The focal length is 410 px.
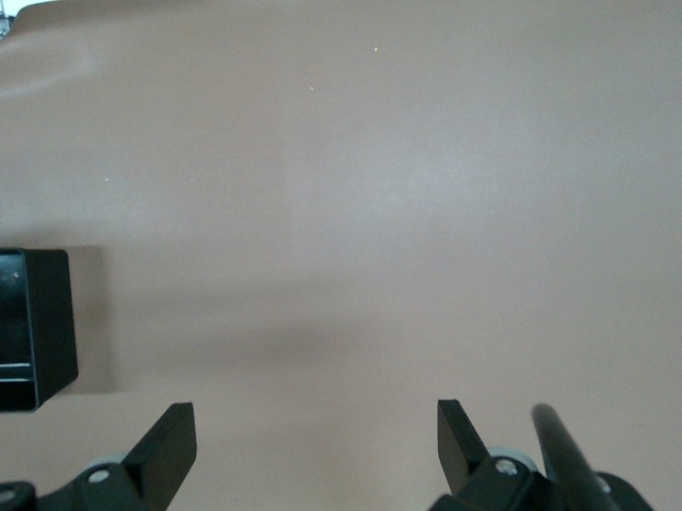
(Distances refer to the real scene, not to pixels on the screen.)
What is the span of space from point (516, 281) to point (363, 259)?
9.63 inches

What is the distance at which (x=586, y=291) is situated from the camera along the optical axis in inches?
25.58

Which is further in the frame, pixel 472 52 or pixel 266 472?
pixel 266 472

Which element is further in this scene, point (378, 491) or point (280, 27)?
point (378, 491)

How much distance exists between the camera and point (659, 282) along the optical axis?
64.4 cm

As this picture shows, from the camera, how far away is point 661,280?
644mm

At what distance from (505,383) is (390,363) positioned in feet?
0.624

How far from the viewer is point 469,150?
63.7 centimetres

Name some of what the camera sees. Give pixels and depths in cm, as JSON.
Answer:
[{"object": "box", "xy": [37, 331], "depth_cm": 59.0}]

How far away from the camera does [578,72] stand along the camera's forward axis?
24.42 inches

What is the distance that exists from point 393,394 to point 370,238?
0.259 meters

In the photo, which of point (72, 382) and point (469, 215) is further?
point (72, 382)

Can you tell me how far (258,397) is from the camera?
68.6 centimetres

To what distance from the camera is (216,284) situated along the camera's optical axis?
2.205 feet

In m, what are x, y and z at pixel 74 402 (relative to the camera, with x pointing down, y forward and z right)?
(0.250, 0.700, -0.462)

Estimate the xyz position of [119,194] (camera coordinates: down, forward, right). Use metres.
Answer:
(-0.102, 0.664, -0.363)

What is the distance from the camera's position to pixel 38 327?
0.593m

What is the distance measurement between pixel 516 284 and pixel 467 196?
6.35 inches
